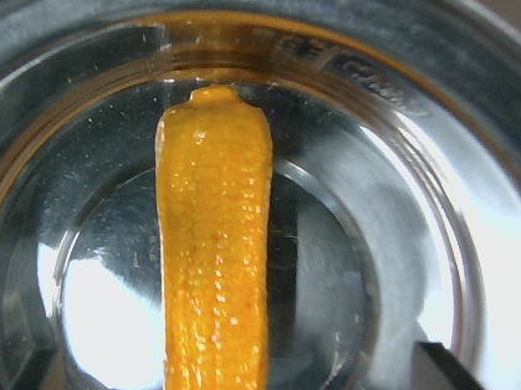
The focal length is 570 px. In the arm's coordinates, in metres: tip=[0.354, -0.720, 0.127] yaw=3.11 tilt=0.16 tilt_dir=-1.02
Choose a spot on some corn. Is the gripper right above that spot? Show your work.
Corn: at (214, 137)
Spot straight below the gripper: (236, 320)
Offset right in the image ≈ -0.007 m
Offset up in the image ≈ 0.066 m
Image right, in the arm's axes = (cos(yaw), sin(yaw)) = (cos(3.11), sin(3.11)) = (-1.000, 0.032)
Image up, in the arm's axes = (-sin(yaw), cos(yaw)) = (-0.032, -1.000)
Move = offset right × image right + offset up × image up = -0.007 × (-1.000, 0.032) + 0.066 × (-0.032, -1.000) = (0.005, -0.066) m
Target = tip + move = (0.354, -0.720) + (0.005, -0.066) = (0.359, -0.786) m
Length of the move = √(0.005² + (-0.066)²) = 0.066 m
Lined up (within 0.02 m)? 0.066 ≥ 0.02, so no
